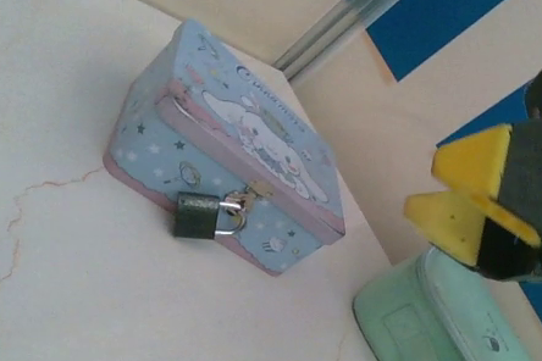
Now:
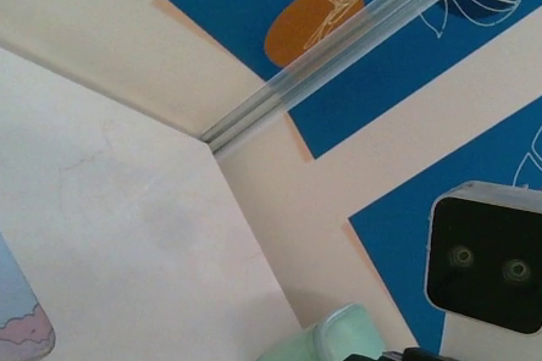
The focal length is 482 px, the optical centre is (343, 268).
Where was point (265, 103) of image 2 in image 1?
[341, 21]
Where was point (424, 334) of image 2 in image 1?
hidden
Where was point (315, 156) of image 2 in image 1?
[398, 78]
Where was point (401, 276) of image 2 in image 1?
hidden
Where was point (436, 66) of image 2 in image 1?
out of view
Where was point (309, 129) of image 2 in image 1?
[389, 48]
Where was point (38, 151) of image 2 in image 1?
[125, 81]
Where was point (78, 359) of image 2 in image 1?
[190, 298]
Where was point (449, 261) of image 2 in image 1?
moved
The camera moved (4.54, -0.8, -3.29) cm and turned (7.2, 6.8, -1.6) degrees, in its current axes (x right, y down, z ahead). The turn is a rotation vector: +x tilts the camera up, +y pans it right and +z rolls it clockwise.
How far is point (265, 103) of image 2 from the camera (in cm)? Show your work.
Same point in image 1: (341, 21)
Lens distortion: small
Corrected for the turn = (341, 21) rotated by (-7.2, -6.8, 1.6) degrees = (291, 91)
Shift in x = 291 − 265 = 26 px
Pixels from centre = 291 − 343 = -52 px
Depth = (focal length × move right − pixels from centre × move ahead) ÷ shift = (482 × 4.54 − (-52) × (-3.29)) ÷ 26 = (2188.28 − 171.08) ÷ 26 = 2017.2 ÷ 26 = 77.6 cm
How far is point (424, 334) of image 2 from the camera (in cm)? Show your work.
Same point in image 1: hidden, so can't triangulate
Depth ≈ 71.1 cm
